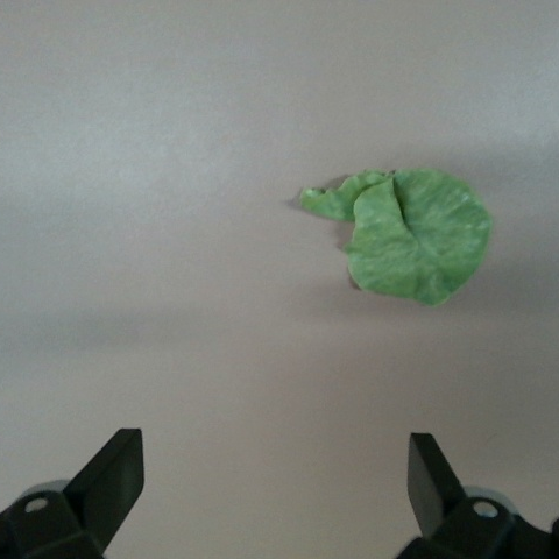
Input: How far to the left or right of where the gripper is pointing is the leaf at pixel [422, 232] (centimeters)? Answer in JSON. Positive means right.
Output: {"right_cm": 10.0}
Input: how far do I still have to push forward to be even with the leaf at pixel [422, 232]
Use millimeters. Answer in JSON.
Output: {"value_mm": 192}
